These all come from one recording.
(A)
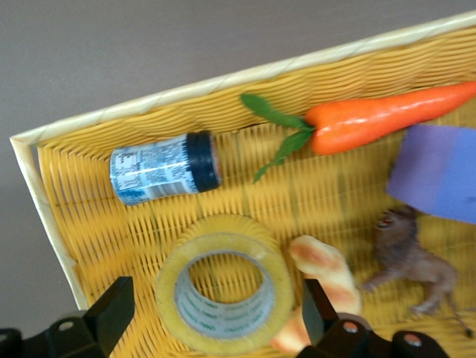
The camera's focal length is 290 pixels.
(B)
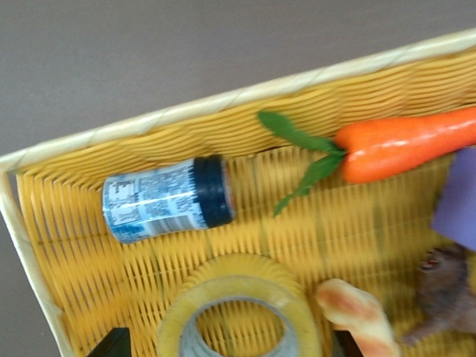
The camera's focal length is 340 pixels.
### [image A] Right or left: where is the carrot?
Right.

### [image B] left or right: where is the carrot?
Right.

